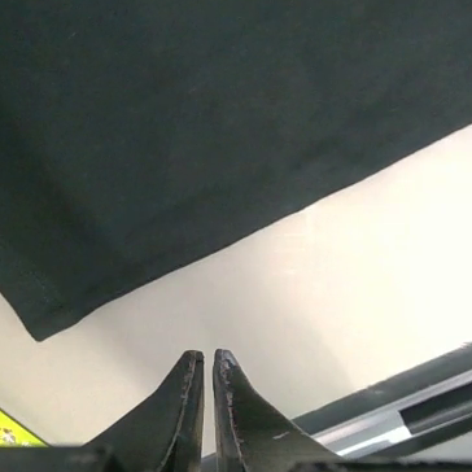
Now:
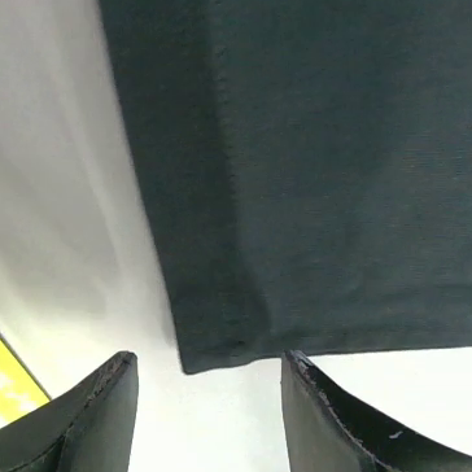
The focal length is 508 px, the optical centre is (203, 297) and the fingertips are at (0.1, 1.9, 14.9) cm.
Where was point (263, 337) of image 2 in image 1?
[73, 297]
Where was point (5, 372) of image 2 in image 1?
out of view
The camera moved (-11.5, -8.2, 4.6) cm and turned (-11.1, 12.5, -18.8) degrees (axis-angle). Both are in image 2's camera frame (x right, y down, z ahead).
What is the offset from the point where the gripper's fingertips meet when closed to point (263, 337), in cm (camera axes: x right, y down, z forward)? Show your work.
In image 1: (73, 297)
Lens distortion: small
With the camera's turn undone = (73, 297) rotated by (11.1, -12.5, 18.8) degrees = (-33, 128)
Parallax in x = -33 − 263 = -296 px
Pixels from centre = -33 − 203 = -236 px
Depth = (focal length × move right − pixels from centre × move ahead) ÷ parallax = (508 × (-11.5) − (-236) × 4.6) ÷ (-296) = (-5842 − (-1085.6)) ÷ (-296) = -4756.4 ÷ (-296) = 16.1 cm
Right of the camera = (x − centre x) × depth ÷ focal length = (263 − 203) × 16.1 ÷ 508 = 1.9 cm
Down from the camera = (y − centre y) × depth ÷ focal length = (337 − 297) × 16.1 ÷ 508 = 1.3 cm
Offset = (right, down, depth) − fingertips = (1.9, 1.3, 16.1) − (0.1, 1.9, 14.9) = (1.8, -0.6, 1.2) cm
Would closing now pinch that exact spot? maybe
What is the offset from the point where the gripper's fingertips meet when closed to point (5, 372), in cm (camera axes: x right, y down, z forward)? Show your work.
In image 1: out of view, so can't triangulate
Depth by eye ≈ 16.9 cm
Right of the camera = (x − centre x) × depth ÷ focal length = (5 − 203) × 16.9 ÷ 508 = -6.6 cm
Down from the camera = (y − centre y) × depth ÷ focal length = (372 − 297) × 16.9 ÷ 508 = 2.5 cm
Offset = (right, down, depth) − fingertips = (-6.6, 2.5, 16.9) − (0.1, 1.9, 14.9) = (-6.7, 0.6, 2.0) cm
Would closing now pinch that exact spot? no
